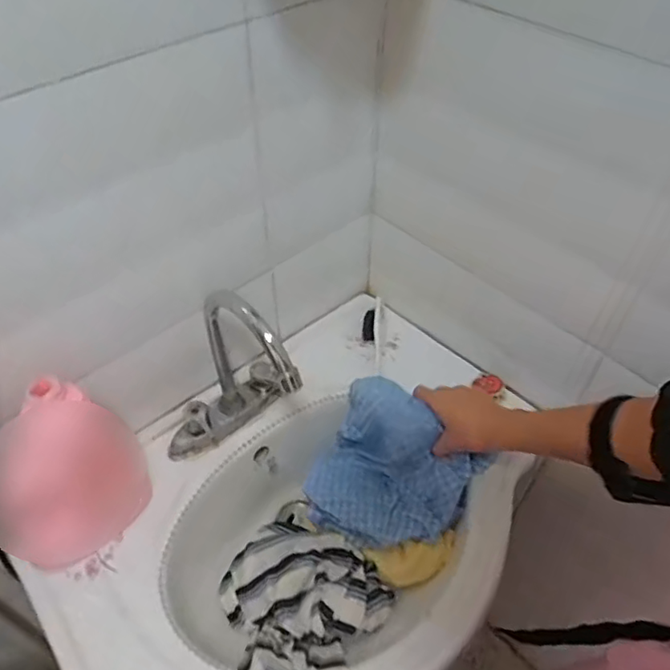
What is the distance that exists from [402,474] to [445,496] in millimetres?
65

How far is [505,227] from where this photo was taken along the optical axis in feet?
2.181

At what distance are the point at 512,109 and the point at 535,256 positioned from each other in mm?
172

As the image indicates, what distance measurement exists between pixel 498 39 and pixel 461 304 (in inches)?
13.84

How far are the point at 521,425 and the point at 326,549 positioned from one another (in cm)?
26.5

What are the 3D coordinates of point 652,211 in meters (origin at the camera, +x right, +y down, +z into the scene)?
(0.290, -0.113, 0.509)

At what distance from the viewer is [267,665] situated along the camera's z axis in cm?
53.7

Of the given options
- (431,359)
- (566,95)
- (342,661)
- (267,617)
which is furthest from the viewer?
(431,359)

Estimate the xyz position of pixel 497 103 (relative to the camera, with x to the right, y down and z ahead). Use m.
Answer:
(0.169, -0.239, 0.574)

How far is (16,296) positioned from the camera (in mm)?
512

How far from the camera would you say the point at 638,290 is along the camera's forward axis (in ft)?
1.868

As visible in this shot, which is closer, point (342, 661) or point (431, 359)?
point (342, 661)

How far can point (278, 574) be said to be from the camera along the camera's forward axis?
642 millimetres

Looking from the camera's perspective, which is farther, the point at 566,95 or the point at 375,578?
the point at 375,578

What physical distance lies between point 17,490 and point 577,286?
64.8 cm

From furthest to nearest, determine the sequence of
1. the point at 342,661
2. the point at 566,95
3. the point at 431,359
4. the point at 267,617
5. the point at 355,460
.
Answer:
the point at 431,359, the point at 355,460, the point at 267,617, the point at 342,661, the point at 566,95

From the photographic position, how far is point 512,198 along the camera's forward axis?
635mm

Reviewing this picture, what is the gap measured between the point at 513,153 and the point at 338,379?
0.389m

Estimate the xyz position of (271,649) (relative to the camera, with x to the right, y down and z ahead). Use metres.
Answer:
(-0.064, 0.316, 0.568)

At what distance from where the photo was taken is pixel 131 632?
562mm

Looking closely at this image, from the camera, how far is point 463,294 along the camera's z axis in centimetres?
77.1

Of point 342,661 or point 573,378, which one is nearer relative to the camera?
point 342,661

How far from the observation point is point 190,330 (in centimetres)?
70.2
